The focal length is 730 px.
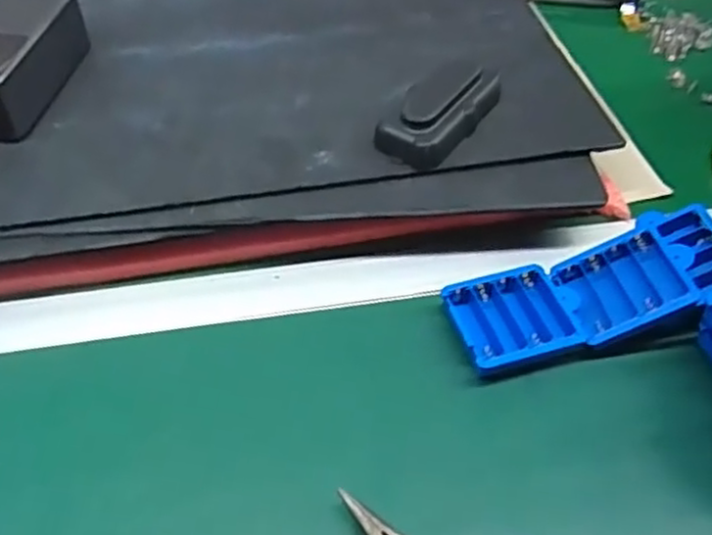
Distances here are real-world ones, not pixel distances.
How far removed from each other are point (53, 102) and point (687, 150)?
478 millimetres

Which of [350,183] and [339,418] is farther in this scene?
[350,183]

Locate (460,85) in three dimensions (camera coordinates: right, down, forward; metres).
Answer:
(0.071, -0.123, 0.498)

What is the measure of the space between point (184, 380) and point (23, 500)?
103 millimetres

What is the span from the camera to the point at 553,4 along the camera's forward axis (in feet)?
2.334

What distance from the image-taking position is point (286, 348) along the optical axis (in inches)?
17.30

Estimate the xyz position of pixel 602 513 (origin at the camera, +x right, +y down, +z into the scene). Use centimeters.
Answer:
(12.8, 12.8, 38.1)

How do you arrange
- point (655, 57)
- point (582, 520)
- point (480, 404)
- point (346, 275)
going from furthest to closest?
point (655, 57) → point (346, 275) → point (480, 404) → point (582, 520)

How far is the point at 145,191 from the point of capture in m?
0.469

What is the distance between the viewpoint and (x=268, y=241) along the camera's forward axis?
47.3 centimetres

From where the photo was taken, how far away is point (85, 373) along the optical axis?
428mm

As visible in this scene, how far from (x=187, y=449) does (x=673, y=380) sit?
0.922 feet

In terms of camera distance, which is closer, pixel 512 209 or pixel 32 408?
pixel 32 408

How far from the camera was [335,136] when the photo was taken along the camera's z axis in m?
0.506

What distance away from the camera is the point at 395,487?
0.376 m

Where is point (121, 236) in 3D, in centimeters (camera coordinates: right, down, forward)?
(-14.6, -1.9, 45.8)

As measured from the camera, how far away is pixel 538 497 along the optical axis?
1.252ft

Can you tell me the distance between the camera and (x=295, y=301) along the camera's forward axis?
18.18 inches

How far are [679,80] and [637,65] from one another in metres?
0.042

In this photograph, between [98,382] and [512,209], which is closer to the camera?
[98,382]

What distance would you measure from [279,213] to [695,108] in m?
0.374

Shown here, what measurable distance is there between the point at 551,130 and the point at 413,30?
0.528ft

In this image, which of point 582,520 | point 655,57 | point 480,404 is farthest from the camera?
point 655,57
